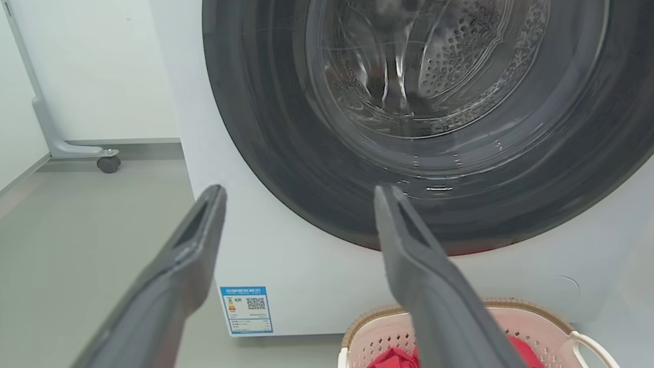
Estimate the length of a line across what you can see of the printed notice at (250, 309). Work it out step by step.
True size ≈ 7.0 cm
Endpoints: (227, 313), (269, 306)
Size in the image = √((269 - 227)² + (313 - 306)²) = 43 px
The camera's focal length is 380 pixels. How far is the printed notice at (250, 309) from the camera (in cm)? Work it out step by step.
Depth = focal length · true size / size in the image = 380 · 7.0 / 43 = 61.9 cm
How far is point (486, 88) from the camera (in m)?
0.43
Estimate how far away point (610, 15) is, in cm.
35.2
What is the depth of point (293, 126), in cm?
40.5
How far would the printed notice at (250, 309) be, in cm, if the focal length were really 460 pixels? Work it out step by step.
Depth = focal length · true size / size in the image = 460 · 7.0 / 43 = 74.9 cm
